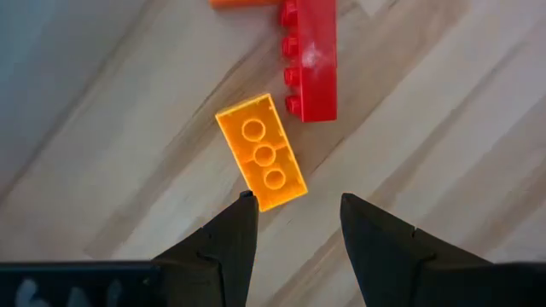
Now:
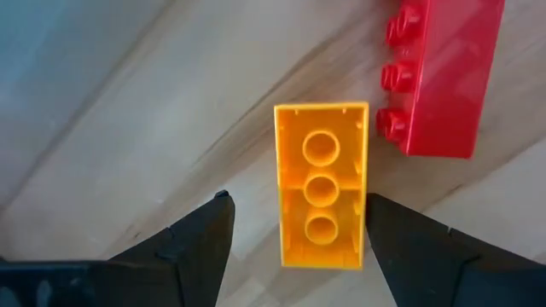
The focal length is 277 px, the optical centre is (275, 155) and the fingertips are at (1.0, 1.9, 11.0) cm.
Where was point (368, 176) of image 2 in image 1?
[287, 137]
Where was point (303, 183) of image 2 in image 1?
[252, 155]
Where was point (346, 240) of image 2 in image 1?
[293, 180]
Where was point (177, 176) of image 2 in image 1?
[149, 165]
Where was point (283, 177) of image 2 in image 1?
[239, 157]
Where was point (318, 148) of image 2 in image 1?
[252, 130]
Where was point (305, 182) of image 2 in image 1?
[253, 154]
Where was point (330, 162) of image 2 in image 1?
[262, 136]
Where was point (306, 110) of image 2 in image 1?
[235, 111]
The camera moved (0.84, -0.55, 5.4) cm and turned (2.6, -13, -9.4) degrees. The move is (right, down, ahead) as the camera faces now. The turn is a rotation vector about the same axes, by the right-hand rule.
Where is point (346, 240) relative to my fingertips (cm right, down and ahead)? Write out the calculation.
In image 1: (293, 180)
Lens distortion: small
Corrected for the turn = (293, 180) rotated by (-2.6, 13, 9.4) degrees = (353, 202)
Shift in y = 202 - 240 = -38 px
Pixels from centre = 202 - 155 = 47 px
Depth = (focal length × move down - pixels from centre × move ahead) / shift = (277 × (-0.55) - 47 × 5.4) / (-38) = (-152.35 - 253.8) / (-38) = -406.15 / (-38) = 10.7 cm
Right of the camera = (x - centre x) × depth / focal length = (346 - 275) × 10.7 / 277 = 2.7 cm
Down from the camera = (y - centre y) × depth / focal length = (240 - 155) × 10.7 / 277 = 3.3 cm
From the fingertips = (right, down, depth) - fingertips = (2.7, 3.3, 10.7) - (1.0, 1.9, 11.0) = (1.7, 1.4, -0.3) cm
Between the fingers? maybe
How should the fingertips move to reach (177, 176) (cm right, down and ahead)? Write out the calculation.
In image 1: (149, 165)
Lens distortion: small
Corrected for the turn = (149, 165) rotated by (-2.6, 13, 9.4) degrees = (218, 162)
Shift in x = 218 - 177 = 41 px
Pixels from centre = 218 - 275 = -57 px
Depth = (focal length × move right - pixels from centre × move ahead) / shift = (277 × 0.84 - (-57) × 5.4) / 41 = (232.68 - (-307.8)) / 41 = 540.48 / 41 = 13.2 cm
Right of the camera = (x - centre x) × depth / focal length = (177 - 275) × 13.2 / 277 = -4.7 cm
Down from the camera = (y - centre y) × depth / focal length = (176 - 155) × 13.2 / 277 = 1.0 cm
From the fingertips = (right, down, depth) - fingertips = (-4.7, 1.0, 13.2) - (1.0, 1.9, 11.0) = (-5.7, -0.9, 2.2) cm
Between the fingers? no
